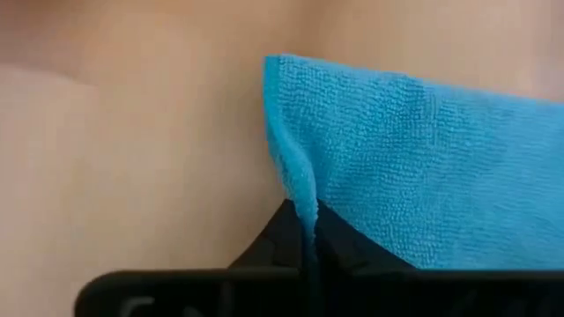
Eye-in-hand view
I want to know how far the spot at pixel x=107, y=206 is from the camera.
Close to 10.8 centimeters.

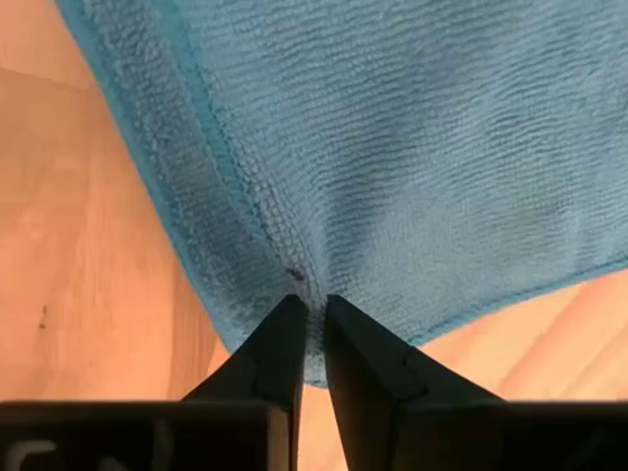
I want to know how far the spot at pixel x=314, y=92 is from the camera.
Close to 9.5 centimeters.

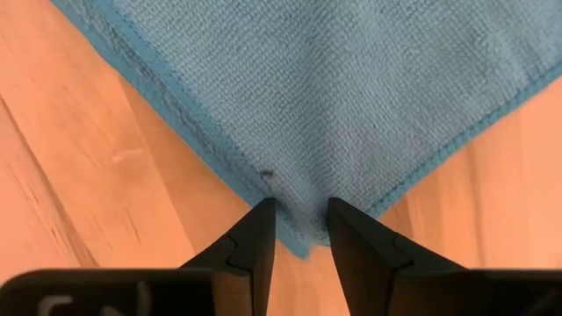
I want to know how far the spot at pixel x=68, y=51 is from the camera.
Close to 10.3 centimeters.

